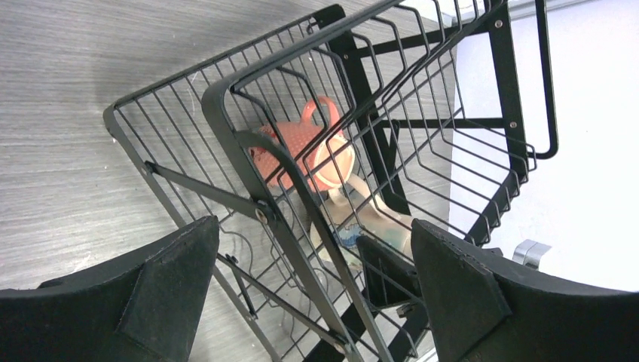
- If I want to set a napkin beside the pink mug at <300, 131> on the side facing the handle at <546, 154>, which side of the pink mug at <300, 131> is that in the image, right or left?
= right
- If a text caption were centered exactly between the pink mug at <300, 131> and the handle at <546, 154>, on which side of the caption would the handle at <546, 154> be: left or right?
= right
